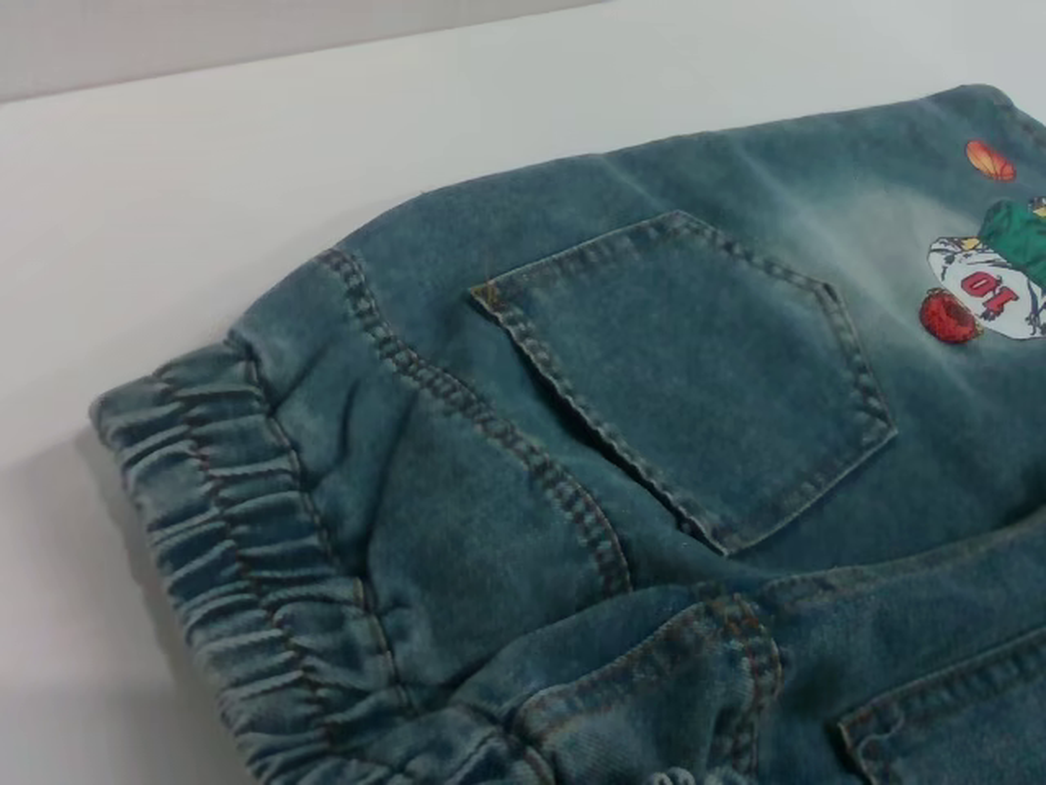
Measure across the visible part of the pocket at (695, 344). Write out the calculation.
Physical size: about 13.4 cm
Edge pixels: (606, 235), (820, 495)
Size in the image = sqrt((820 - 606)^2 + (495 - 235)^2) = 337 px
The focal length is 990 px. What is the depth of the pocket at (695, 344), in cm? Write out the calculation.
Depth = focal length * physical size / size in the image = 990 * 13.4 / 337 = 39.4 cm
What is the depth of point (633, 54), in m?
0.510
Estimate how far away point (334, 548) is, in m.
0.284
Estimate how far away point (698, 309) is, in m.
0.401
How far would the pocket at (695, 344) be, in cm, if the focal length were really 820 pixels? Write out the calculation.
Depth = focal length * physical size / size in the image = 820 * 13.4 / 337 = 32.6 cm
